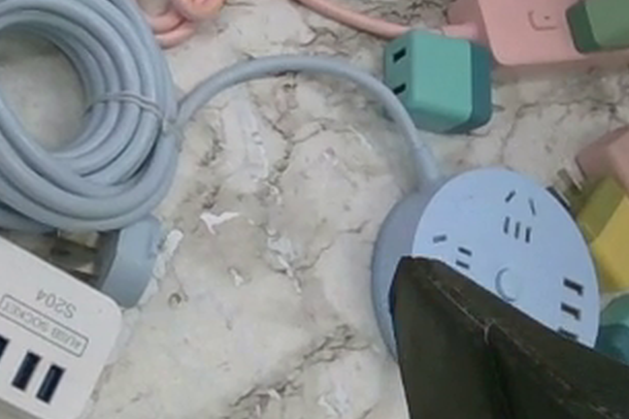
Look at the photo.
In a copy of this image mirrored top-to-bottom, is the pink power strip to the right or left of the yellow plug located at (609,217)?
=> Left
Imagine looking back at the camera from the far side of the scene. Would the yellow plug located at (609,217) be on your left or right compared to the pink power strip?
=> Left
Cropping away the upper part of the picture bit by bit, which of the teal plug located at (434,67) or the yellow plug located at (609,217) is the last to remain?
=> The yellow plug
